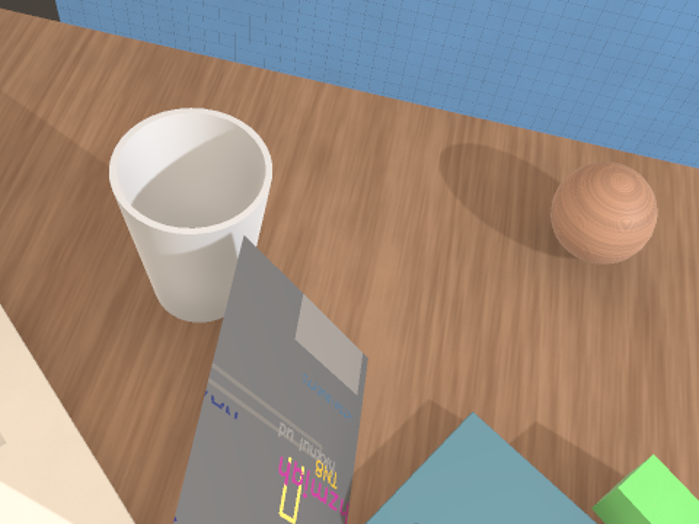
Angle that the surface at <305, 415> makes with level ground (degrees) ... 55°
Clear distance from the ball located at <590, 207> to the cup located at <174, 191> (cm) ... 16 centimetres
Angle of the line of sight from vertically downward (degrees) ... 33°
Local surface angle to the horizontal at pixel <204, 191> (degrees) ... 84°
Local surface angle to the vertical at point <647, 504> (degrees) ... 89°
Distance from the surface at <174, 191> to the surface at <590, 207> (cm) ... 21 centimetres
